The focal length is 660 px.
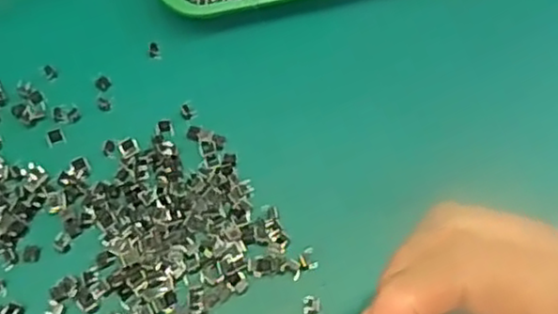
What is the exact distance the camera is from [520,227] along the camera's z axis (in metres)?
0.212

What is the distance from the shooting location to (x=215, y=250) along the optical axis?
304 millimetres

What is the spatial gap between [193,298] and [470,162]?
16.6 centimetres

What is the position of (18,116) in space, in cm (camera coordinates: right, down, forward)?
(-12.8, -2.1, 33.5)

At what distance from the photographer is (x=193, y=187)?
1.039 feet

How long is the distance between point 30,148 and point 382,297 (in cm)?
19.5

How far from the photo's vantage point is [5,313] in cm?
29.5

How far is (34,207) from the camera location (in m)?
0.314

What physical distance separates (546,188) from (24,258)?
0.826 ft

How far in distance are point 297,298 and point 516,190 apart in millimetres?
131

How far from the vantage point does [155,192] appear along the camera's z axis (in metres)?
0.315

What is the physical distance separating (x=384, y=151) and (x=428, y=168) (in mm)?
26

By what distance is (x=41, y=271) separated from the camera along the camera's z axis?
0.303 m

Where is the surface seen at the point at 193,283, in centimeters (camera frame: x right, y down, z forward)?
(-3.6, 5.4, 29.9)

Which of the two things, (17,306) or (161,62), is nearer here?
(17,306)

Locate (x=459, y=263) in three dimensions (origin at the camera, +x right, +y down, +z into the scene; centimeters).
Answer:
(5.6, 3.2, 20.6)

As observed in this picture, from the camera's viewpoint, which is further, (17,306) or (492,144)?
(492,144)

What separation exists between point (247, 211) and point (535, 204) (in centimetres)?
14.7

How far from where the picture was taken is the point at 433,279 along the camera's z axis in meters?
0.208

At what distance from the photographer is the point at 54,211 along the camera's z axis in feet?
1.024
